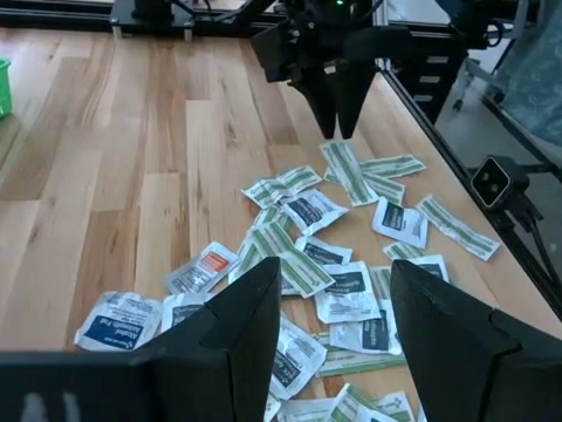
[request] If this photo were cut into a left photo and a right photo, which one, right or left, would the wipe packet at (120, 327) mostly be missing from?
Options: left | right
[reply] right
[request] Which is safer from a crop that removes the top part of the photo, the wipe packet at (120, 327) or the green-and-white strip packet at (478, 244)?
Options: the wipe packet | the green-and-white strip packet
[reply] the wipe packet
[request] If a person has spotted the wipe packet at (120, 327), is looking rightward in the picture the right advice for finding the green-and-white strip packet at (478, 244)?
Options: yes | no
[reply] yes
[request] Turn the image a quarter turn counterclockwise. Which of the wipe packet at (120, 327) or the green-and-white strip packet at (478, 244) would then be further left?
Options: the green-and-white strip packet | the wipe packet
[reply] the green-and-white strip packet
